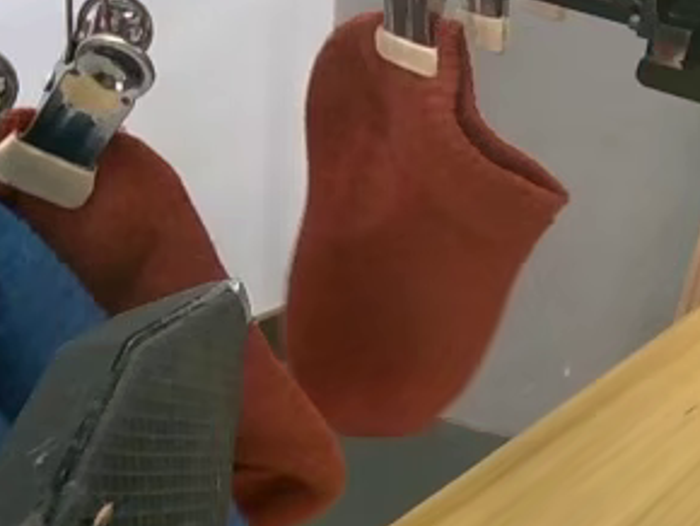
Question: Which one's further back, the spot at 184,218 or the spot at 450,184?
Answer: The more distant is the spot at 450,184.

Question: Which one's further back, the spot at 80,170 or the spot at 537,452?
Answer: The more distant is the spot at 537,452.

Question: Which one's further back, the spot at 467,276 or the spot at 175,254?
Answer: The more distant is the spot at 467,276.

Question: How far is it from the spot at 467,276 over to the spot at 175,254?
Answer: About 11.1 cm apart.

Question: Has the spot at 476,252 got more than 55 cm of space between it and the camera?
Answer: No.

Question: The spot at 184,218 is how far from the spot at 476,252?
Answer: Looks like 10.4 cm.

